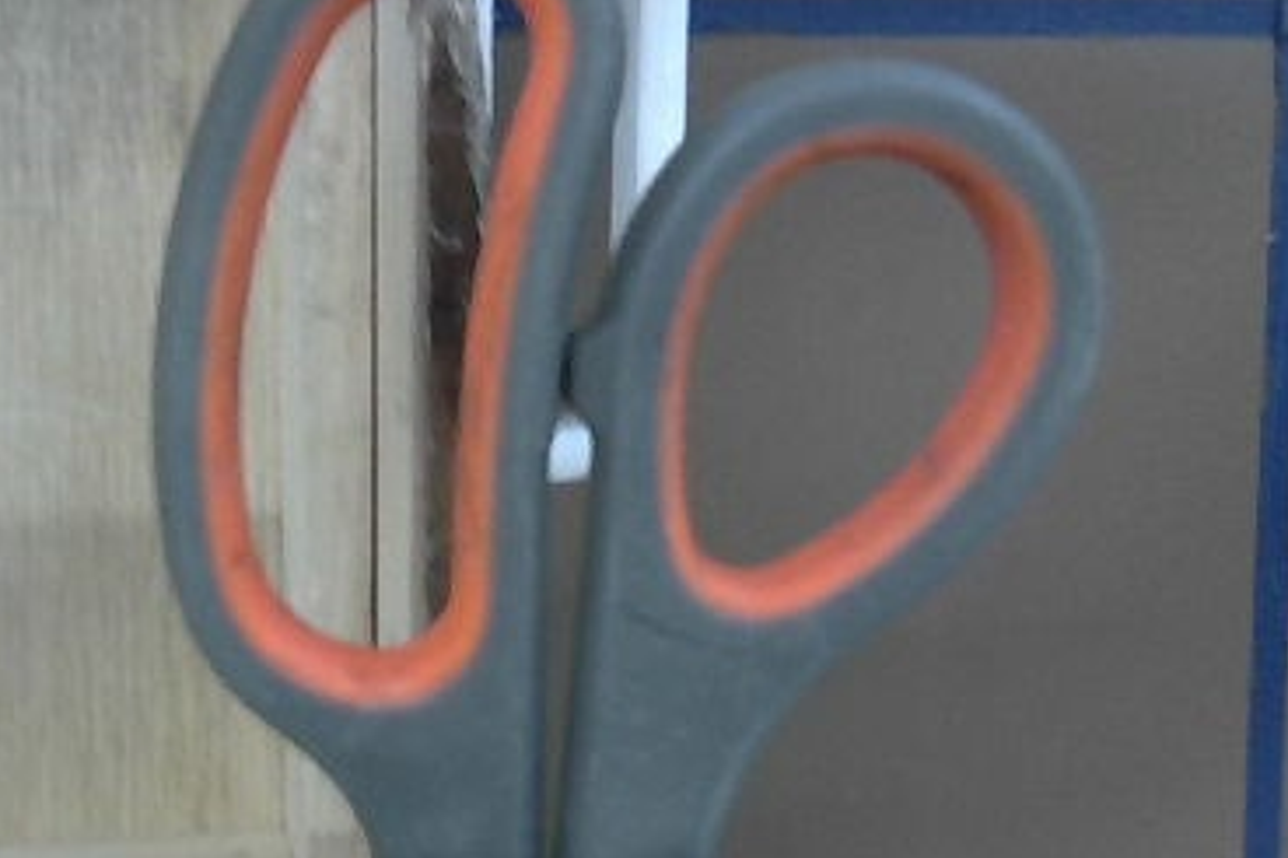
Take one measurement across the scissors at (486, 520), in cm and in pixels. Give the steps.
True size ≈ 6.4 cm
Edges: (158, 335), (798, 696)
Size in the image = √((798 − 158)² + (696 − 335)²) = 735 px
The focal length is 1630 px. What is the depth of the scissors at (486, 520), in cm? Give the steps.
Distance from the camera = focal length × true size ÷ size in the image = 1630 × 6.4 ÷ 735 = 14.2 cm
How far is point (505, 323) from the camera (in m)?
0.139
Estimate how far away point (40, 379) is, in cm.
25.8
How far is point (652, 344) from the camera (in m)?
0.138
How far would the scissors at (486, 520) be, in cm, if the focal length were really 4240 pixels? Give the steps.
Distance from the camera = focal length × true size ÷ size in the image = 4240 × 6.4 ÷ 735 = 36.9 cm
